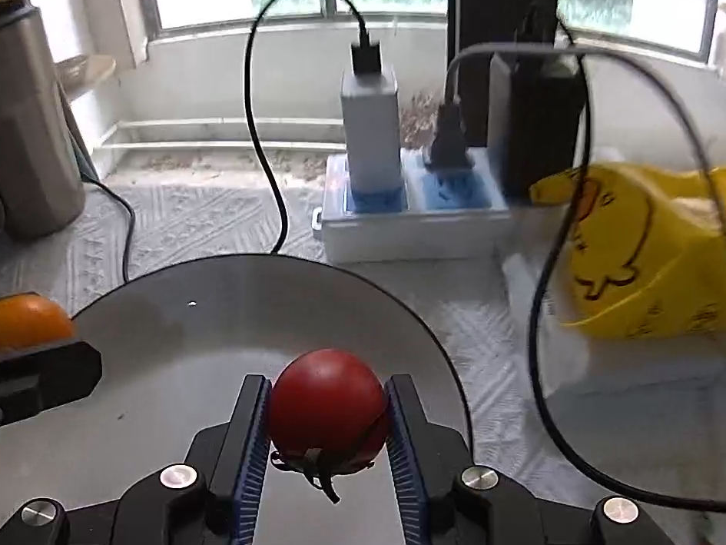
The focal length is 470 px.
Sweeping your gaze down the frame from its upper edge, which would you notice first, the red tomato @ (329, 411) or the white-and-blue power strip?
the white-and-blue power strip
Which of the white-and-blue power strip or the red tomato @ (329, 411) has the larger y coordinate if y increases upward in the image?
the white-and-blue power strip
Starting at the camera, which would the arm touch after the shorter straight move, the white-and-blue power strip or the red tomato @ (329, 411)?
the red tomato
